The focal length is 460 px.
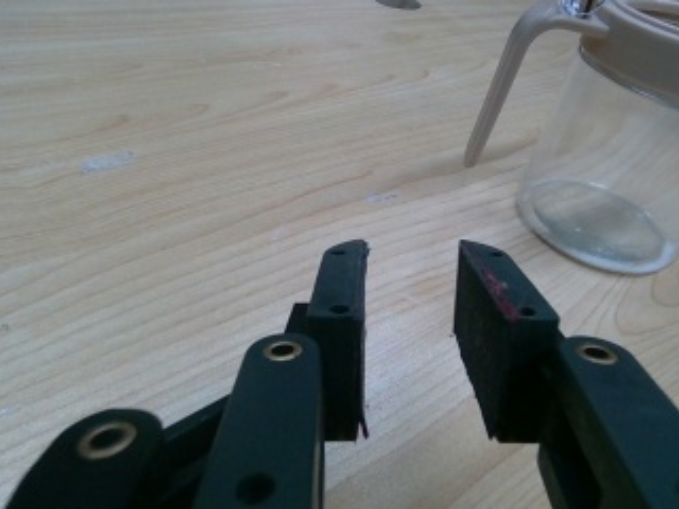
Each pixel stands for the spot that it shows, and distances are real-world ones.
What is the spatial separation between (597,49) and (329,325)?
152 mm

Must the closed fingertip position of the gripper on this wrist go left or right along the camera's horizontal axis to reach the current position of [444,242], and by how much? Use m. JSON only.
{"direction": "right", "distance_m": 0.029}

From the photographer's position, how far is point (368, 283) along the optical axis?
0.18 m

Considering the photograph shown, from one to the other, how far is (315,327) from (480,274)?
3.4cm

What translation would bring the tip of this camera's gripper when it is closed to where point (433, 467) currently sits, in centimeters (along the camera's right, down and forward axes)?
(1.0, 5.2, 1.5)

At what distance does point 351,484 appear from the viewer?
12.3 cm

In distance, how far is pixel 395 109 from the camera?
0.29m

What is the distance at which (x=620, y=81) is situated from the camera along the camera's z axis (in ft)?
0.51

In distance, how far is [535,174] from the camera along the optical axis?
7.99 inches

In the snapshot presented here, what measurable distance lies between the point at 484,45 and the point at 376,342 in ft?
1.12

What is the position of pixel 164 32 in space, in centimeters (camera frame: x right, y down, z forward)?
(-12.3, -15.7, 33.3)

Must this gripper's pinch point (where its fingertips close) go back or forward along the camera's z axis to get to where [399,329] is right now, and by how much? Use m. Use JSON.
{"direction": "forward", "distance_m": 0.049}

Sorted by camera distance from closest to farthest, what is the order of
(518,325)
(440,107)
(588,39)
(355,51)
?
(518,325) < (588,39) < (440,107) < (355,51)

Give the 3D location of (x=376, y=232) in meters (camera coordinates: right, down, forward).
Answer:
(0.016, -0.010, 0.199)

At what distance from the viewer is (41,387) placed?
136 millimetres

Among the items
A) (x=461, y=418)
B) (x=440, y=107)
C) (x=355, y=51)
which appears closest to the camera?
(x=461, y=418)

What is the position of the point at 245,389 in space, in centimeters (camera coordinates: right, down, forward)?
(-1.3, 1.8, 6.3)

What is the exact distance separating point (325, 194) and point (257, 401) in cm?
16.2

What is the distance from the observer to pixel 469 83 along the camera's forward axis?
13.01 inches

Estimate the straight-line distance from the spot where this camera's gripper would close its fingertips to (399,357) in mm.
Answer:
49

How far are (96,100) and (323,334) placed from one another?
240mm

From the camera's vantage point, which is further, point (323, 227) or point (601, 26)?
point (323, 227)

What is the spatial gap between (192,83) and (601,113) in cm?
22.4

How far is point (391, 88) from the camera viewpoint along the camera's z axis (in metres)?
0.31

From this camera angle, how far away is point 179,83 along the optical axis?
279mm

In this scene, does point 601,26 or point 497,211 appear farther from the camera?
point 497,211

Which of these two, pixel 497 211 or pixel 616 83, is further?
pixel 497 211
